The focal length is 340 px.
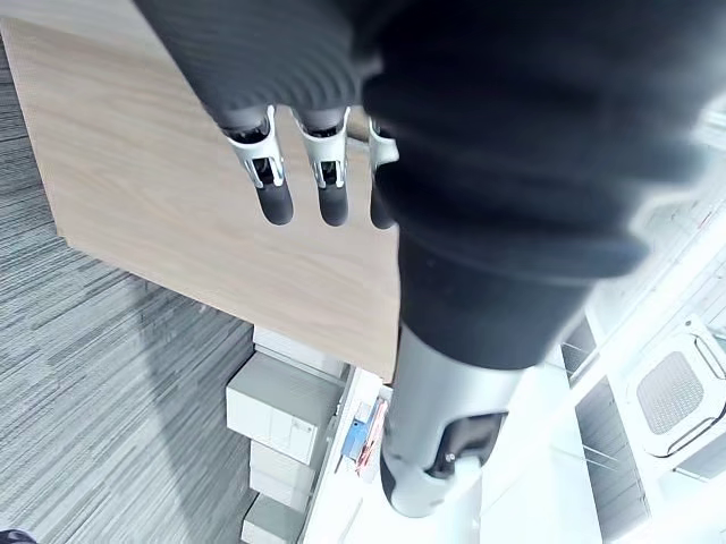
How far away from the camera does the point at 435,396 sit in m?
0.08

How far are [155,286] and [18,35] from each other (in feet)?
2.28

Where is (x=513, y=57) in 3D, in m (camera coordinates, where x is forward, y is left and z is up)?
(0.042, -0.017, 0.027)

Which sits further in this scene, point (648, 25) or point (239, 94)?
point (239, 94)

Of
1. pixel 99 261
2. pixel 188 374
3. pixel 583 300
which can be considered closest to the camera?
pixel 583 300

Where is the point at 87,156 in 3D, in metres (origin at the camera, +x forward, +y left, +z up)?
(0.646, 0.534, 0.234)

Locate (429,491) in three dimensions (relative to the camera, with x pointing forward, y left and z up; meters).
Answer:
(0.093, -0.015, -0.057)

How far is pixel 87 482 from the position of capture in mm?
1121

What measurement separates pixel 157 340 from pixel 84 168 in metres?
0.71

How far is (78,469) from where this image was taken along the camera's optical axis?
3.487 ft

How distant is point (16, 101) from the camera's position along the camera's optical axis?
0.61m

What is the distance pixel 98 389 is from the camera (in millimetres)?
1026

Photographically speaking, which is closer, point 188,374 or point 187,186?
point 187,186

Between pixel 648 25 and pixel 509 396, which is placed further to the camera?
pixel 509 396

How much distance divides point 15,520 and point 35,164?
946 mm

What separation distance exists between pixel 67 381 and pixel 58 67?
2.547ft

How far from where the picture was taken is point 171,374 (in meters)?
1.35

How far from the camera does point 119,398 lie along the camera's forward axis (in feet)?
3.69

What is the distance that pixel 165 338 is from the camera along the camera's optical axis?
1.23m

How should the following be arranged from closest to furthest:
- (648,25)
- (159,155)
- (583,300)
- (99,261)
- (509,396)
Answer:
(648,25) → (583,300) → (509,396) → (159,155) → (99,261)

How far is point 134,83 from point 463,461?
0.68 m

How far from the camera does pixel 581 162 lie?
0.04 metres

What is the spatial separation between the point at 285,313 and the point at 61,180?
0.54 m
